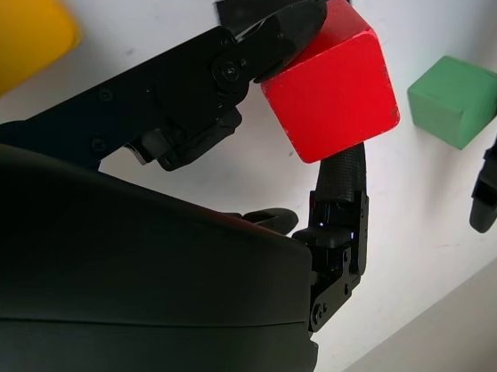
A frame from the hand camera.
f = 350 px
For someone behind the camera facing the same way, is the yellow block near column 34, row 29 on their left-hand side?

yes

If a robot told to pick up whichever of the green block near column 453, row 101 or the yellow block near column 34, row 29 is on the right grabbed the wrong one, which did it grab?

the yellow block

